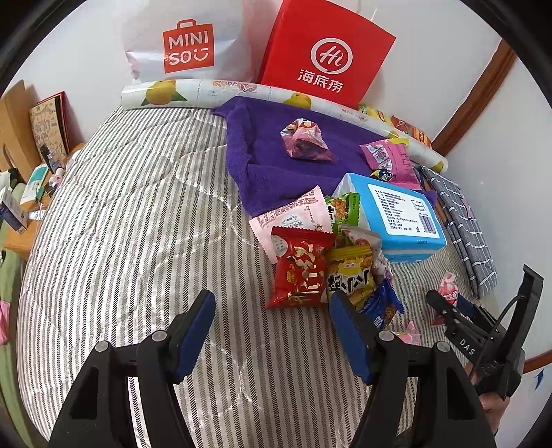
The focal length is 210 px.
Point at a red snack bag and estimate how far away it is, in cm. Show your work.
Location: (299, 282)
Edge pixels: (298, 305), (303, 229)
Apparent size = sqrt((303 - 298)**2 + (305 - 229)**2) = 76 px
True size ~ 6.2 cm
Depth = focal length * true size / apparent size = 210 * 6.2 / 76 = 17.1 cm
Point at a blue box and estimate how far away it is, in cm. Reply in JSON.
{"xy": [395, 212], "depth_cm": 20.1}
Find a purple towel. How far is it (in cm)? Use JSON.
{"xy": [271, 179], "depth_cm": 20.8}
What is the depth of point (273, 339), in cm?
16.0
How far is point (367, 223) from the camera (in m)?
0.183
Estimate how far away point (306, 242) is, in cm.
16.2
